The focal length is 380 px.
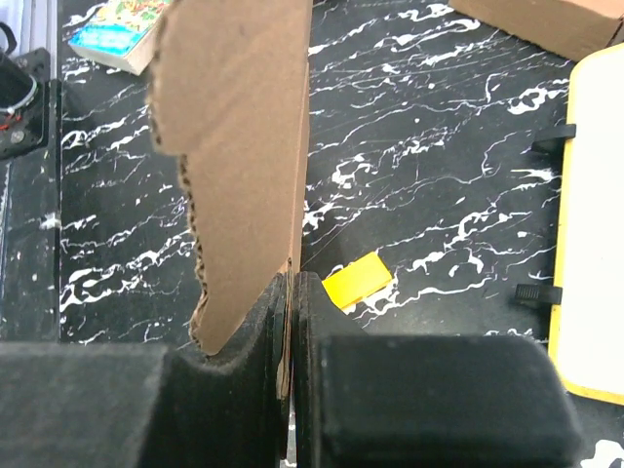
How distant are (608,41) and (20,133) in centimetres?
68.5

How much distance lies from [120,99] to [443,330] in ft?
1.584

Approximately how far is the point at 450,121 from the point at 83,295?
41.7cm

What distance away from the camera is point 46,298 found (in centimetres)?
40.2

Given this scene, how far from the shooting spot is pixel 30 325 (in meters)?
0.391

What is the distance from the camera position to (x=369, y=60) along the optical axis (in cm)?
44.5

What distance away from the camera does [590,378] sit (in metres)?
0.246

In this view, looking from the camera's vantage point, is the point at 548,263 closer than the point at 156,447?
No

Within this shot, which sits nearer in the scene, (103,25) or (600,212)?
(600,212)

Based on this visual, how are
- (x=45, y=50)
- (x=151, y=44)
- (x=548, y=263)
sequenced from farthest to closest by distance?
(x=45, y=50) > (x=151, y=44) > (x=548, y=263)

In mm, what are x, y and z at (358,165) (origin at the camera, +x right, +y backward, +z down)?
(46, -391, -74)

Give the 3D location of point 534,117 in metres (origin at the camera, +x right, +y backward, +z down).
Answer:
(0.219, -0.374, -0.118)

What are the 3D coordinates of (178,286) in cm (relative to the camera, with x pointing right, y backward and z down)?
(-13.1, -37.4, 4.7)

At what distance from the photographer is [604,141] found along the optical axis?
1.000 feet

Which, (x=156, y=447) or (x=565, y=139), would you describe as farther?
(x=565, y=139)

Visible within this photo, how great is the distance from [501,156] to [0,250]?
21.73 inches

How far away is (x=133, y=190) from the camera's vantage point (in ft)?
1.426

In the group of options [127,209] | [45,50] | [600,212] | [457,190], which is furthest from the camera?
[45,50]

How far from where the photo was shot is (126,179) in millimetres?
444

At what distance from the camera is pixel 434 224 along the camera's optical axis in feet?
1.146

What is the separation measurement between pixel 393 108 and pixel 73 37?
47.3cm

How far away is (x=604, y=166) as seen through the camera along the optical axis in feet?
0.974

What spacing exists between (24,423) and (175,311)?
0.348m
